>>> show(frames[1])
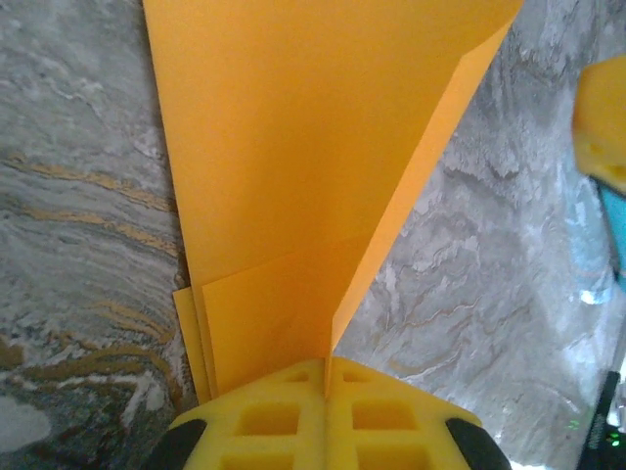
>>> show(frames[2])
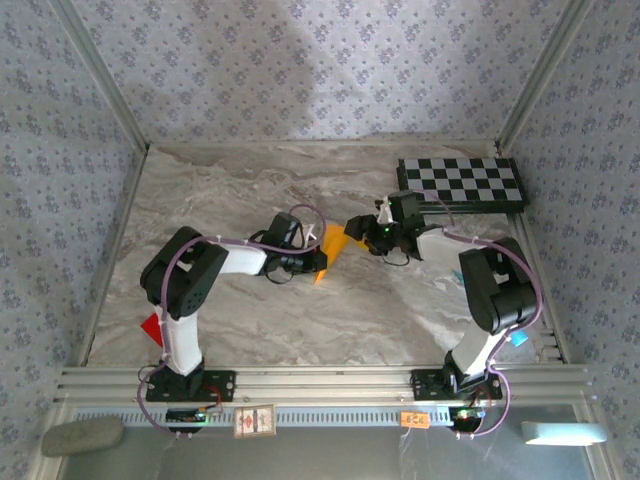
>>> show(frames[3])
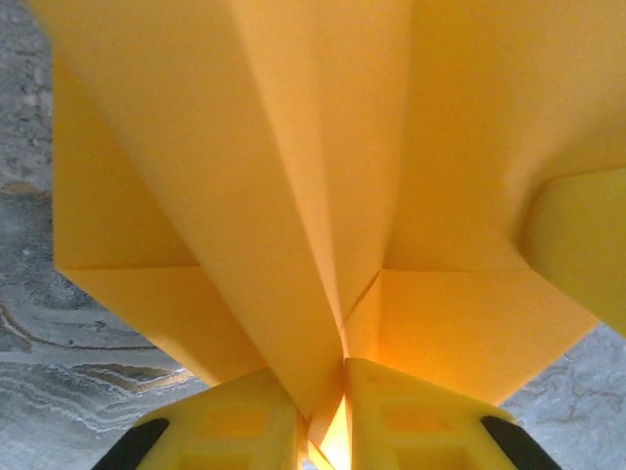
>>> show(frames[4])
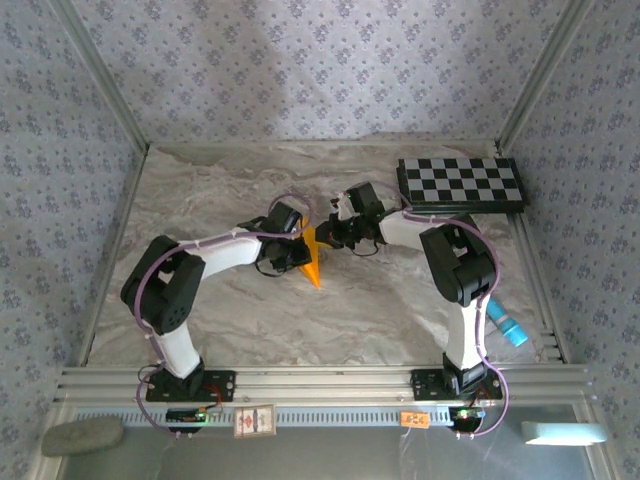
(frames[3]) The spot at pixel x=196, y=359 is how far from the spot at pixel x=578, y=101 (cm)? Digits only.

9.6

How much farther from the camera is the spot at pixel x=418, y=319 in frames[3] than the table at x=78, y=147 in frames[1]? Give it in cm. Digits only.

3.0

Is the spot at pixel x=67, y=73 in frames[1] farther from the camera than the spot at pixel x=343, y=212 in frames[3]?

no

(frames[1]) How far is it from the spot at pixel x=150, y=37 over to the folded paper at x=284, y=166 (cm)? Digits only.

3.6

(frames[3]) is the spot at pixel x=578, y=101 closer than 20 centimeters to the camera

yes

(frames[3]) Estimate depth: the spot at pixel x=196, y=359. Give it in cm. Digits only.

9.0

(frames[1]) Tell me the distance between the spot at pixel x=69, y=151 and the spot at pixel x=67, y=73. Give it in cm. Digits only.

1.2

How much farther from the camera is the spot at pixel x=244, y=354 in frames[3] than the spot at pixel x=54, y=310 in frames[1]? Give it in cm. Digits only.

2.8

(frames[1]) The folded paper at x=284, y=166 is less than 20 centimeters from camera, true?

yes

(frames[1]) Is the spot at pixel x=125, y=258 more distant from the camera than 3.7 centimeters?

yes

